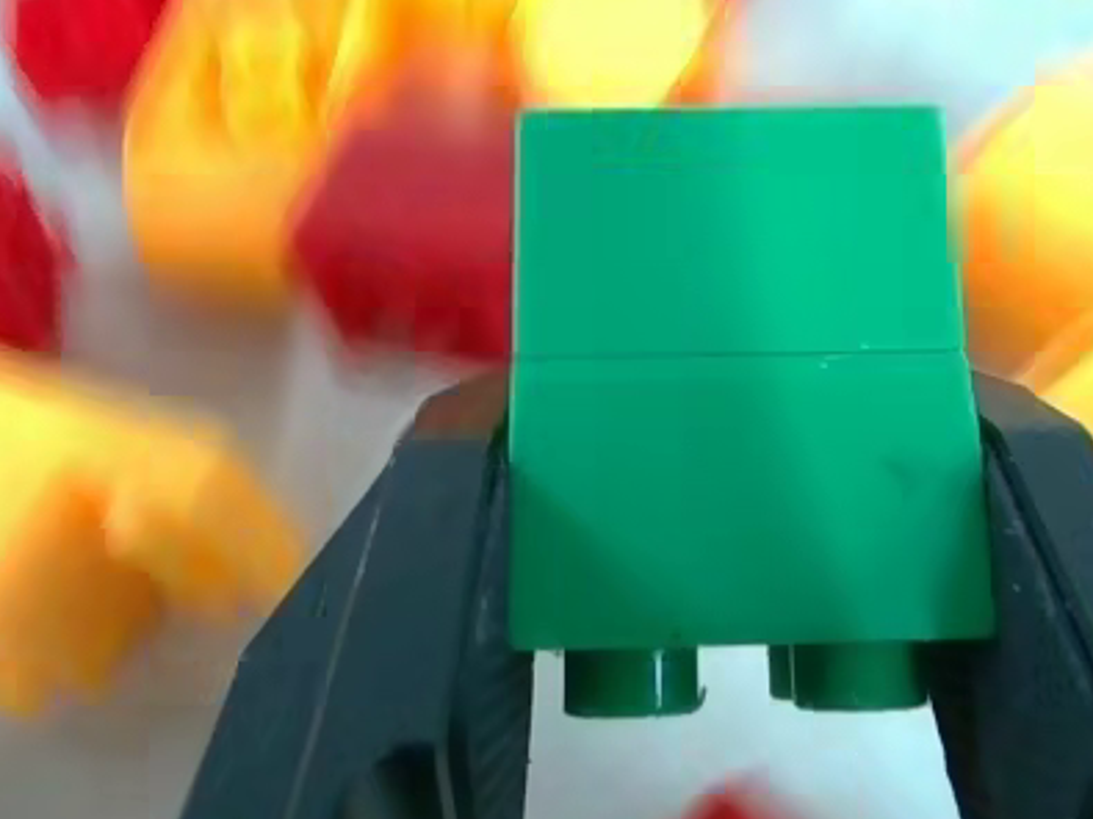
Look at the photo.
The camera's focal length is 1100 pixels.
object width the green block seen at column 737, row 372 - 33 millimetres
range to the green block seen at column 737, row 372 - 78 millimetres
